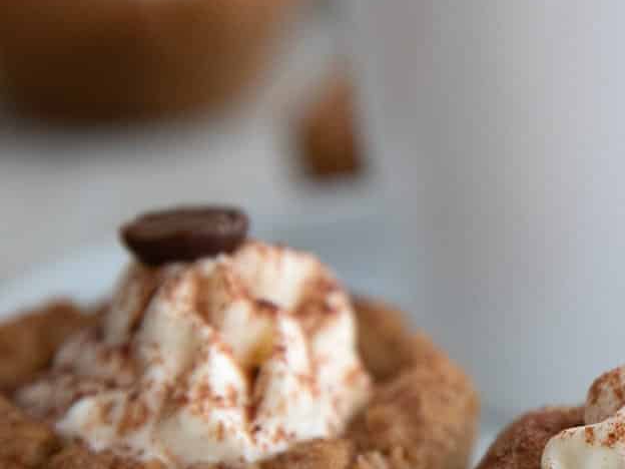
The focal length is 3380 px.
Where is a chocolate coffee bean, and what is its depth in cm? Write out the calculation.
Position in the image: (184, 233)
Opposite edges: (123, 241), (249, 225)
Size in pixels = sqrt((249 - 123)^2 + (241 - 225)^2) = 127 px
Physical size: about 1.2 cm
Depth = focal length * physical size / size in pixels = 3380 * 1.2 / 127 = 31.9 cm
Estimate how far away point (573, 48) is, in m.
0.35
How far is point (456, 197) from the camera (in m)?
0.36
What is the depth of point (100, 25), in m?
0.47
